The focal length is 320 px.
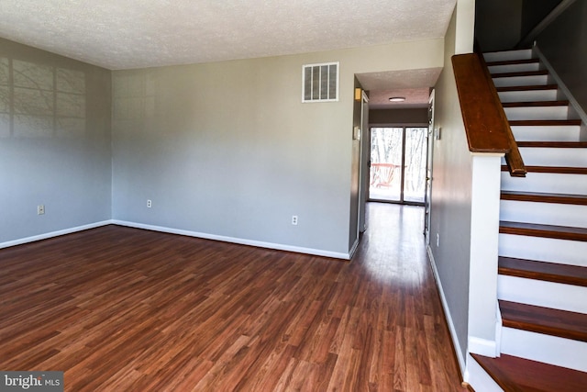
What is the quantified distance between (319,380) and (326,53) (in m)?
3.39

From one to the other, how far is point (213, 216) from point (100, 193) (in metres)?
2.04

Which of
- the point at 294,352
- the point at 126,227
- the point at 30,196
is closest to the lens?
the point at 294,352

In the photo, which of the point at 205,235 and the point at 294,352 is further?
the point at 205,235

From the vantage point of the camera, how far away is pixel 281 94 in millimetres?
4043

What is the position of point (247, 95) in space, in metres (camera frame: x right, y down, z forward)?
(-0.61, -1.31, 4.23)

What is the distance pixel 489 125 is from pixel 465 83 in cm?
54

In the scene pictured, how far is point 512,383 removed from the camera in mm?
1451

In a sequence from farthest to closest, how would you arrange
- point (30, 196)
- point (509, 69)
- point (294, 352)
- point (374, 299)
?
point (30, 196)
point (509, 69)
point (374, 299)
point (294, 352)

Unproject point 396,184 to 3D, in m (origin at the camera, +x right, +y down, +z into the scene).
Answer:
(2.77, -0.30, 8.63)

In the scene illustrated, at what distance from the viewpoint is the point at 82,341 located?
2.07 metres

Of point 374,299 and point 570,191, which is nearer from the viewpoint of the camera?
point 570,191

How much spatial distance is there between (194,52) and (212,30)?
0.86 m

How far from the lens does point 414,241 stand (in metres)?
4.73

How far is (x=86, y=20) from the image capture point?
312 cm

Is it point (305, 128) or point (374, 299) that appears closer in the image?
point (374, 299)

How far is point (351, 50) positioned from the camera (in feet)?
12.1

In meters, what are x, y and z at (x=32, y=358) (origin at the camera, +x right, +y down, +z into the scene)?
(-1.53, 0.95, 1.89)

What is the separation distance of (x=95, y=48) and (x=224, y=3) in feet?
7.41

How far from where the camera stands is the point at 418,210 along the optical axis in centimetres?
747

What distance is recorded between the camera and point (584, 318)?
5.43 feet

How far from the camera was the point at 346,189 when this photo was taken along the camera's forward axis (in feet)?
12.6

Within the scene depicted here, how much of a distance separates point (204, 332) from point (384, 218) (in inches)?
197
